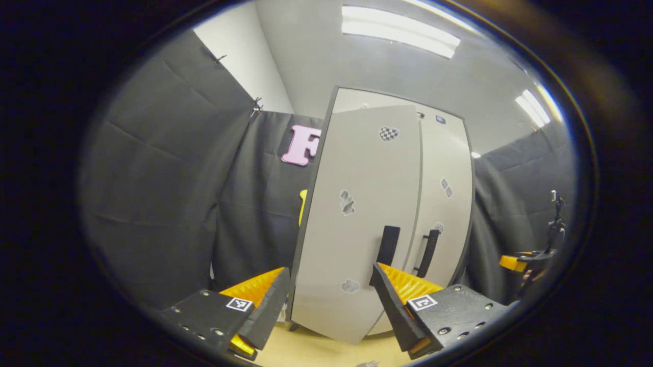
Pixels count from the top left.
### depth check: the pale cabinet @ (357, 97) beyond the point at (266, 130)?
no

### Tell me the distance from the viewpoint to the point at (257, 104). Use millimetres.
1226mm

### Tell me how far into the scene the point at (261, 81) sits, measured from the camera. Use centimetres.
139.6cm

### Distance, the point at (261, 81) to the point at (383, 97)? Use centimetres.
162.3cm

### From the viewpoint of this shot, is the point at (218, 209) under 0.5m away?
no

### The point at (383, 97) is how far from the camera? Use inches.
20.4in

